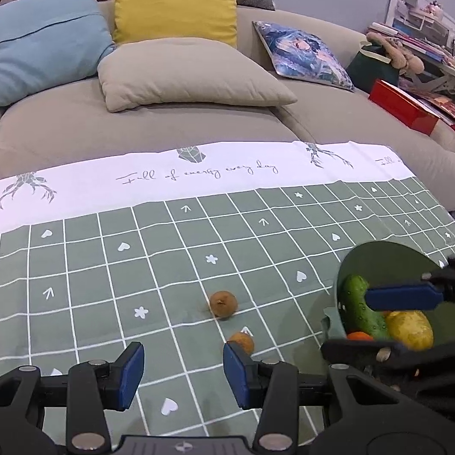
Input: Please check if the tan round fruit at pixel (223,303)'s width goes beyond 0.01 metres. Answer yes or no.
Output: yes
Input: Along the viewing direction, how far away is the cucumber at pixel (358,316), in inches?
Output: 10.8 inches
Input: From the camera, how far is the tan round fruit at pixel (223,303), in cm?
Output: 31.0 centimetres
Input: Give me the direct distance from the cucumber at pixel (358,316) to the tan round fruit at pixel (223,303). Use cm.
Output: 13.6 centimetres
